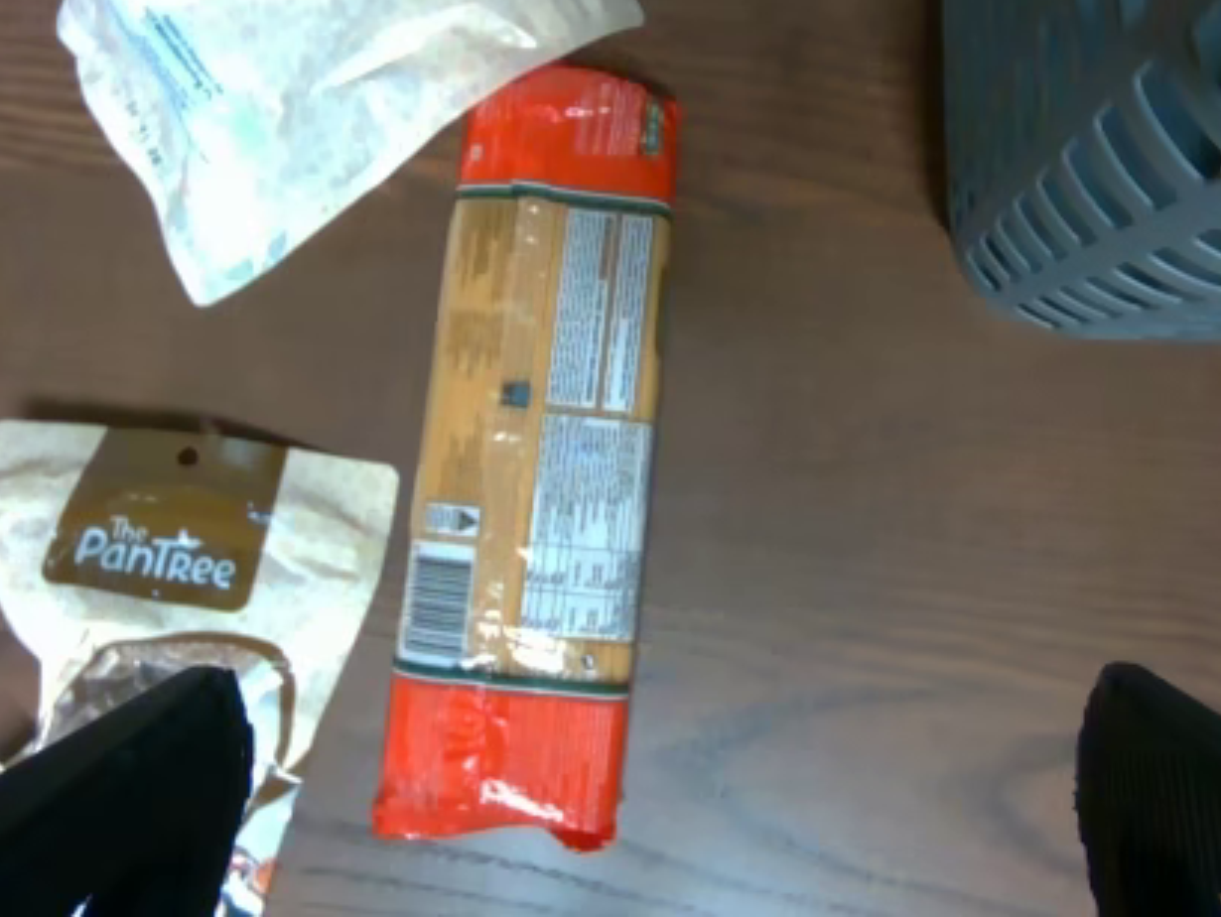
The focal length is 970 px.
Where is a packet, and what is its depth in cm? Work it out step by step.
Location: (504, 736)
Edge pixels: (494, 827), (580, 70)
Apparent size = √((580 - 494)² + (827 - 70)²) = 762 px
True size ≈ 27.9 cm
Depth = focal length × true size / apparent size = 970 × 27.9 / 762 = 35.5 cm
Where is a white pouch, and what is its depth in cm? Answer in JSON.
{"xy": [287, 40], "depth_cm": 36.6}
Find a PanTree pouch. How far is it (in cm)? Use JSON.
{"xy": [174, 549], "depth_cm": 34.8}
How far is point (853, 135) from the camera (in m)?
0.40
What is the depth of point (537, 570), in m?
0.35
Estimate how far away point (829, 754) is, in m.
0.37
